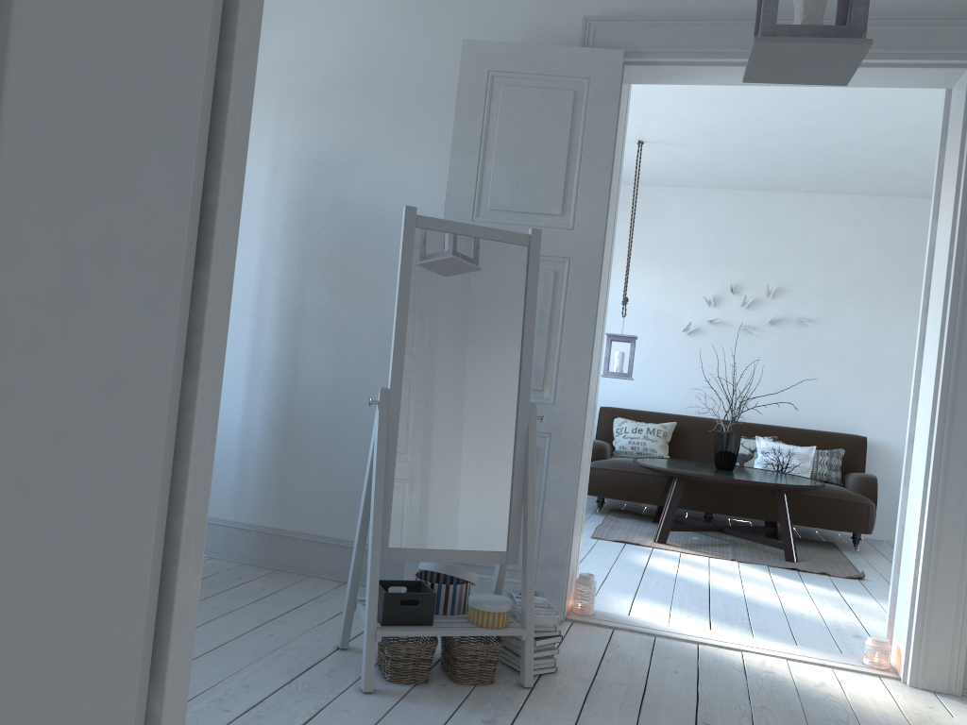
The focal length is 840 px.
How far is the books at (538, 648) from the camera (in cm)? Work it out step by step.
Opposite edges: (503, 647), (558, 648)
Actual size ≈ 18.8 cm
Size in the image = √((558 − 503)² + (648 − 647)²) = 55 px
Distance from the camera = focal length × actual size ÷ size in the image = 840 × 18.8 ÷ 55 = 287.1 cm
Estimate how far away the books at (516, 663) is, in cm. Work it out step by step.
Opposite edges: (499, 659), (557, 667)
Actual size ≈ 19.9 cm
Size in the image = √((557 − 499)² + (667 − 659)²) = 59 px
Distance from the camera = focal length × actual size ÷ size in the image = 840 × 19.9 ÷ 59 = 283.3 cm
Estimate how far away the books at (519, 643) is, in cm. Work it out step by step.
Opposite edges: (503, 643), (561, 641)
Actual size ≈ 19.8 cm
Size in the image = √((561 − 503)² + (643 − 641)²) = 58 px
Distance from the camera = focal length × actual size ÷ size in the image = 840 × 19.8 ÷ 58 = 286.8 cm
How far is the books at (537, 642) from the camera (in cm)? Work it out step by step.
Opposite edges: (505, 644), (561, 639)
Actual size ≈ 19.2 cm
Size in the image = √((561 − 505)² + (644 − 639)²) = 56 px
Distance from the camera = focal length × actual size ÷ size in the image = 840 × 19.2 ÷ 56 = 288.0 cm
